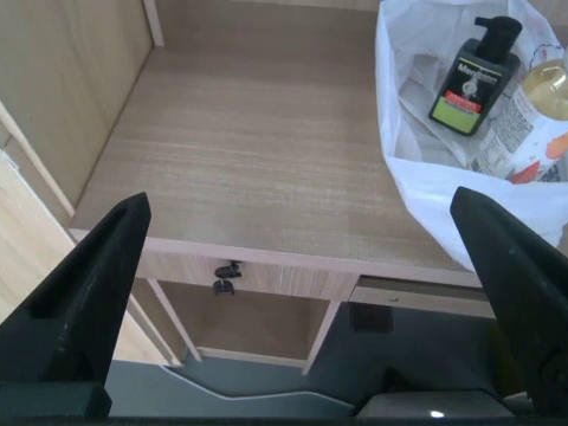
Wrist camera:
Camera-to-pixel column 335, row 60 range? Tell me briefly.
Depth: 0.586 metres.
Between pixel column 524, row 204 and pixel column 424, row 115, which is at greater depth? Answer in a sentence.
Pixel column 424, row 115 is more distant.
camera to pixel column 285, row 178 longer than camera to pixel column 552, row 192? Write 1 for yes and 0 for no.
1
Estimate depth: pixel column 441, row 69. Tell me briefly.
Estimated at 0.552 metres.
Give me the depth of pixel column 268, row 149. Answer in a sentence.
The depth is 0.474 metres.
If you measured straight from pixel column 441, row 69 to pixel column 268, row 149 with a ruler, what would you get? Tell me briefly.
Straight line: 0.278 metres.
